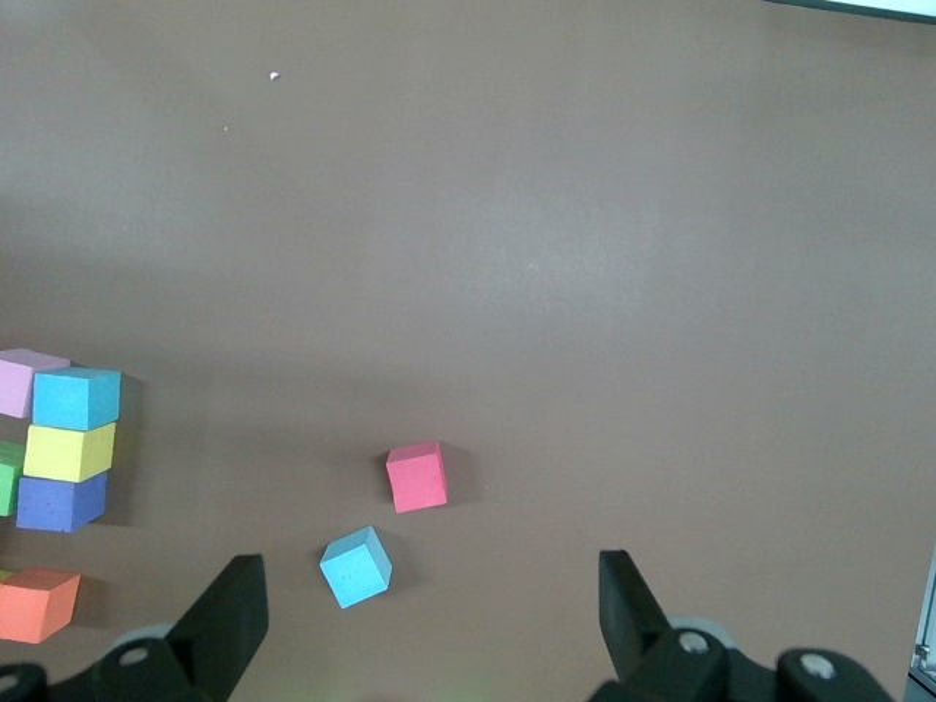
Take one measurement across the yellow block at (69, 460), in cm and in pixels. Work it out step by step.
True size ≈ 5.7 cm
Opposite edges: (68, 430), (70, 481)
Size in the image = √((70 − 68)² + (481 − 430)²) = 51 px
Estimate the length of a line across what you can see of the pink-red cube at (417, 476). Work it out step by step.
True size ≈ 6.1 cm
Opposite edges: (391, 482), (444, 471)
Size in the image = √((444 − 391)² + (482 − 471)²) = 54 px
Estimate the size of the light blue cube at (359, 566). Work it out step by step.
True size ≈ 7.3 cm
Opposite edges: (328, 582), (385, 553)
Size in the image = √((385 − 328)² + (582 − 553)²) = 64 px
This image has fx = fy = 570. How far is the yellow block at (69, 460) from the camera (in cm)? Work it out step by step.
Depth = focal length × true size / size in the image = 570 × 5.7 / 51 = 63.7 cm
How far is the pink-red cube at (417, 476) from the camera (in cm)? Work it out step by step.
Depth = focal length × true size / size in the image = 570 × 6.1 / 54 = 64.4 cm
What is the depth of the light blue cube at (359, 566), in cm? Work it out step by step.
Depth = focal length × true size / size in the image = 570 × 7.3 / 64 = 65.0 cm
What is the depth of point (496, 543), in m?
0.708
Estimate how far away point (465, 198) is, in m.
0.666
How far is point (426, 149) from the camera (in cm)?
66.0
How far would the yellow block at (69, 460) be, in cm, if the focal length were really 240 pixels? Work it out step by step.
Depth = focal length × true size / size in the image = 240 × 5.7 / 51 = 26.8 cm
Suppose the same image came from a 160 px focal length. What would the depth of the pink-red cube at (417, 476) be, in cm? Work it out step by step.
Depth = focal length × true size / size in the image = 160 × 6.1 / 54 = 18.1 cm
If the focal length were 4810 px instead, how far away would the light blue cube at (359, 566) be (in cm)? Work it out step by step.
Depth = focal length × true size / size in the image = 4810 × 7.3 / 64 = 548.6 cm
